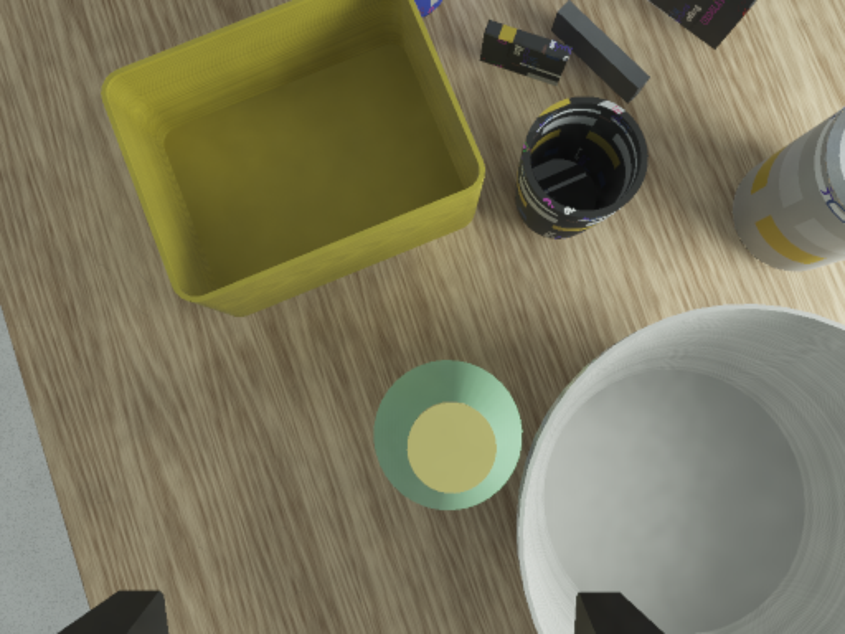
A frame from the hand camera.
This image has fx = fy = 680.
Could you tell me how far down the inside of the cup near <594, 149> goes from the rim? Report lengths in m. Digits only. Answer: 0.075
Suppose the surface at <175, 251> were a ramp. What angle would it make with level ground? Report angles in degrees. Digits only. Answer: 90
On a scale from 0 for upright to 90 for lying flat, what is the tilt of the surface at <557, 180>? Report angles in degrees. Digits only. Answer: 90
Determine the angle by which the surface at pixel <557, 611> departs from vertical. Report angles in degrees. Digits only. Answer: 16
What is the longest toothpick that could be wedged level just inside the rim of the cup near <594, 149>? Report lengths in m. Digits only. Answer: 0.058
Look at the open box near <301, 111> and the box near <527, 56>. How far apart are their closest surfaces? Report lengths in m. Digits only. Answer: 0.039
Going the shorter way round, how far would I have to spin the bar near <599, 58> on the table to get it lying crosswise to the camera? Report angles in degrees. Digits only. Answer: 46
